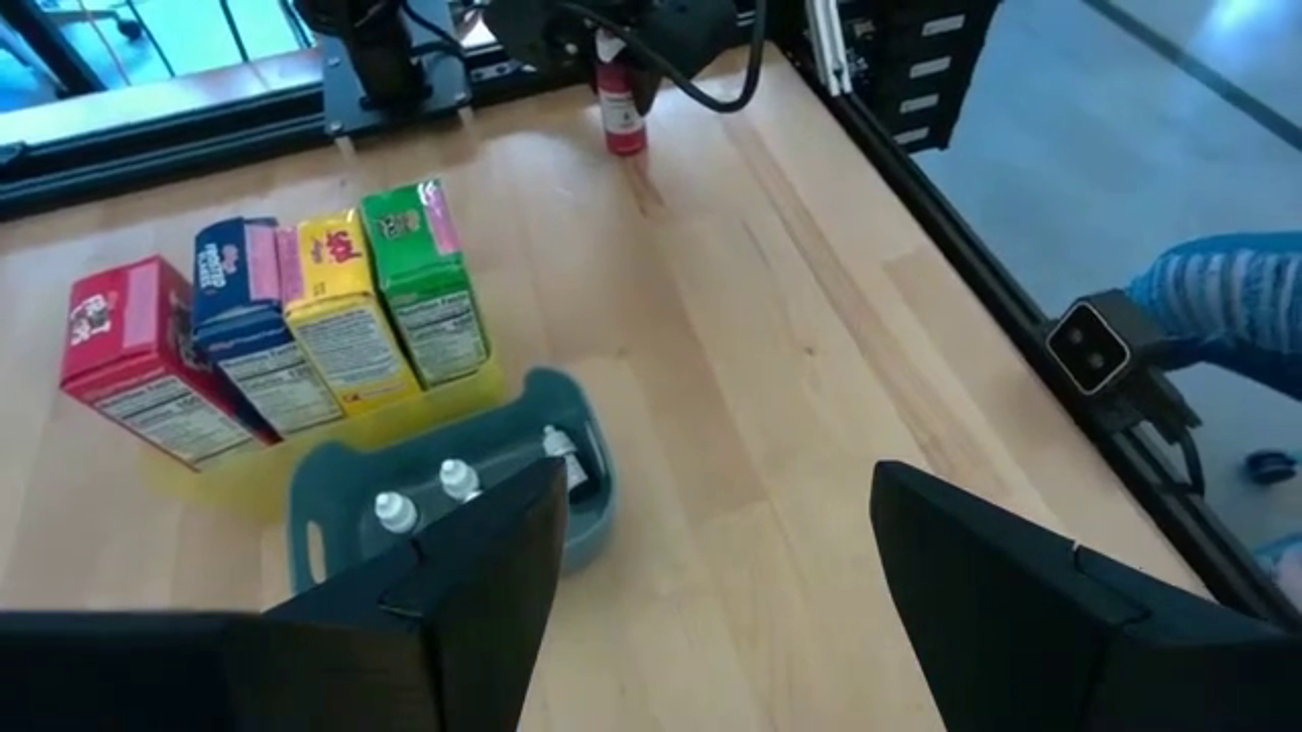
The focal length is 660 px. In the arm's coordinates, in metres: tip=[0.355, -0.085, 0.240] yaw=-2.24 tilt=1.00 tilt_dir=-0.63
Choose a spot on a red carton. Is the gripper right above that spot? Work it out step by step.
Red carton: pixel (123, 367)
Spot straight below the gripper: below the image
Offset right in the image ≈ -0.258 m
Offset up in the image ≈ 0.126 m
Image right, in the arm's axes = (cos(yaw), sin(yaw)) = (cos(-2.24), sin(-2.24)) = (-0.620, -0.784)
Image up, in the arm's axes = (-sin(yaw), cos(yaw)) = (0.784, -0.620)
Move = offset right × image right + offset up × image up = -0.258 × (-0.620, -0.784) + 0.126 × (0.784, -0.620) = (0.259, 0.124) m
Target = tip + move = (0.355, -0.085) + (0.259, 0.124) = (0.614, 0.039) m
Distance to move = √(0.259² + 0.124²) = 0.287 m
Lined up (within 0.02 m)? 0.287 ≥ 0.02, so no
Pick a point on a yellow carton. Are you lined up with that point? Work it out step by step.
Yellow carton: pixel (336, 306)
Spot straight below the gripper: below the image
Offset right in the image ≈ -0.166 m
Offset up in the image ≈ 0.155 m
Image right, in the arm's axes = (cos(yaw), sin(yaw)) = (cos(-2.24), sin(-2.24)) = (-0.620, -0.784)
Image up, in the arm's axes = (-sin(yaw), cos(yaw)) = (0.784, -0.620)
Move = offset right × image right + offset up × image up = -0.166 × (-0.620, -0.784) + 0.155 × (0.784, -0.620) = (0.224, 0.034) m
Target = tip + move = (0.355, -0.085) + (0.224, 0.034) = (0.579, -0.051) m
Distance to move = √(0.224² + 0.034²) = 0.227 m
Lined up (within 0.02 m)? 0.227 ≥ 0.02, so no
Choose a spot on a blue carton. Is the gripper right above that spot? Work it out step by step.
Blue carton: pixel (241, 328)
Spot straight below the gripper: below the image
Offset right in the image ≈ -0.208 m
Offset up in the image ≈ 0.144 m
Image right, in the arm's axes = (cos(yaw), sin(yaw)) = (cos(-2.24), sin(-2.24)) = (-0.620, -0.784)
Image up, in the arm's axes = (-sin(yaw), cos(yaw)) = (0.784, -0.620)
Move = offset right × image right + offset up × image up = -0.208 × (-0.620, -0.784) + 0.144 × (0.784, -0.620) = (0.242, 0.074) m
Target = tip + move = (0.355, -0.085) + (0.242, 0.074) = (0.597, -0.011) m
Distance to move = √(0.242² + 0.074²) = 0.253 m
Lined up (within 0.02 m)? 0.253 ≥ 0.02, so no
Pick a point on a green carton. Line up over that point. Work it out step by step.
Green carton: pixel (430, 287)
Spot straight below the gripper: below the image
Offset right in the image ≈ -0.128 m
Offset up in the image ≈ 0.172 m
Image right, in the arm's axes = (cos(yaw), sin(yaw)) = (cos(-2.24), sin(-2.24)) = (-0.620, -0.784)
Image up, in the arm's axes = (-sin(yaw), cos(yaw)) = (0.784, -0.620)
Move = offset right × image right + offset up × image up = -0.128 × (-0.620, -0.784) + 0.172 × (0.784, -0.620) = (0.214, -0.006) m
Target = tip + move = (0.355, -0.085) + (0.214, -0.006) = (0.569, -0.091) m
Distance to move = √(0.214² + (-0.006)²) = 0.214 m
Lined up before moving (within 0.02 m)? 0.214 ≥ 0.02, so no
